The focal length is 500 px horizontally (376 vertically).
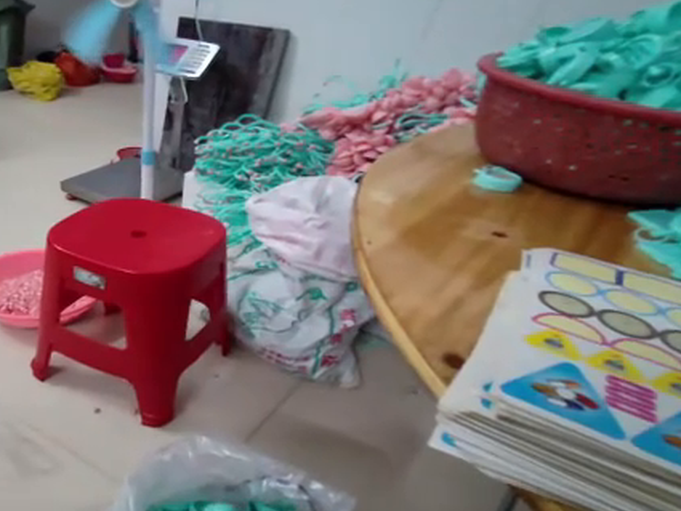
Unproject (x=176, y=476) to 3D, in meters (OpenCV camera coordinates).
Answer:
(-0.199, 0.374, 0.577)

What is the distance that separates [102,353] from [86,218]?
34.4 cm

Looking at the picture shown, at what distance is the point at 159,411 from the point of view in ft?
3.172

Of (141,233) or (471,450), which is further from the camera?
(141,233)

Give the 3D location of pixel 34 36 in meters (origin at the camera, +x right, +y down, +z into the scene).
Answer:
(-2.071, -2.040, 3.266)

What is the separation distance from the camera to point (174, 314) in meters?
0.866

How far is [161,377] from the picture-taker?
917mm

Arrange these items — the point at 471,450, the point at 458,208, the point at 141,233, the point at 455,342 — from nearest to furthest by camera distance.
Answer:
the point at 471,450, the point at 455,342, the point at 458,208, the point at 141,233

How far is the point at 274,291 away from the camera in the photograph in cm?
122.5

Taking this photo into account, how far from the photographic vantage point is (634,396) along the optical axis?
1.142 ft

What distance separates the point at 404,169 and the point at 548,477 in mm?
516

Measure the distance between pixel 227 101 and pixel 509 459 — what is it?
1982 mm

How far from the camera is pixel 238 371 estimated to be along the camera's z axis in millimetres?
1234

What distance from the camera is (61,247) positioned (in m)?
0.793

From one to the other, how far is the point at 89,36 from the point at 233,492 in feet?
4.035

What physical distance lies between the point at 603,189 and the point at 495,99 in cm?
18.4

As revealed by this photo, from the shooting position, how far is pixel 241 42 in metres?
1.877

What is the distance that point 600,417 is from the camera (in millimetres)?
320

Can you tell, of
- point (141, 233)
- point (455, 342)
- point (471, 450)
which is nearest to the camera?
point (471, 450)

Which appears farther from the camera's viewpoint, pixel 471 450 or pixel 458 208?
pixel 458 208

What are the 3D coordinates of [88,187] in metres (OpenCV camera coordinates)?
(-0.976, -0.380, 1.859)

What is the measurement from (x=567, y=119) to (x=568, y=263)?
244 millimetres
